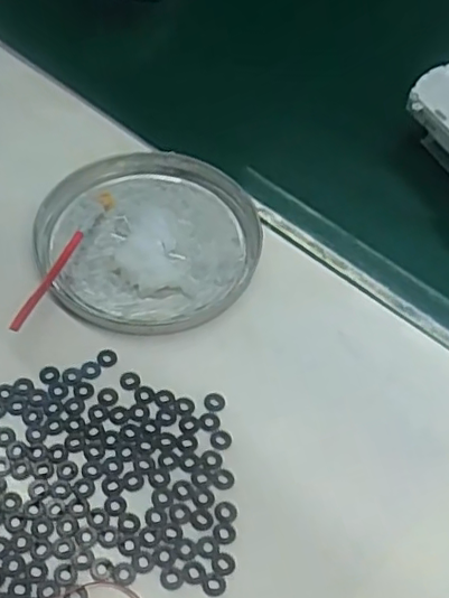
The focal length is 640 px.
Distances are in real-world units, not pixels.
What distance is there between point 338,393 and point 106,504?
0.134m

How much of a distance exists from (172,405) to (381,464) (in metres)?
0.107

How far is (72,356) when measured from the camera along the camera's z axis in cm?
33.1

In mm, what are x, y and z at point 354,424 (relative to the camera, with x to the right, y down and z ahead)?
(66, 66, 329)

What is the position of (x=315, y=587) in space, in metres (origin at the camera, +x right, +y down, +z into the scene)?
(0.041, 0.129, 0.274)

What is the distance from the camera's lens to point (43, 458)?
11.59 inches

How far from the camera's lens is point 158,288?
0.366 m

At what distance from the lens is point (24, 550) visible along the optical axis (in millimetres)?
267

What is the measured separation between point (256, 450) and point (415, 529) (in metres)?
0.082

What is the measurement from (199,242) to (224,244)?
0.015m

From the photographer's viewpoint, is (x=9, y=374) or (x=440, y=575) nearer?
(x=440, y=575)

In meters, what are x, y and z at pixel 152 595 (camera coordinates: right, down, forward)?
(-0.031, 0.130, 0.261)

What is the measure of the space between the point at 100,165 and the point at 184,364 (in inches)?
6.07

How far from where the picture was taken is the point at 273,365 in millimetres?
340

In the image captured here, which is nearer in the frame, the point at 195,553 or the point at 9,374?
the point at 195,553

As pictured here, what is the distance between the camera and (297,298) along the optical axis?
1.207 feet

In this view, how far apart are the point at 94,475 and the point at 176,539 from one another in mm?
50

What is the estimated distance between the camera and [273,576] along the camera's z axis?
0.274 metres

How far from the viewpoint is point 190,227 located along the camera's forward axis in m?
0.403

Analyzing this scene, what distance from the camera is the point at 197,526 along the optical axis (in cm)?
28.3
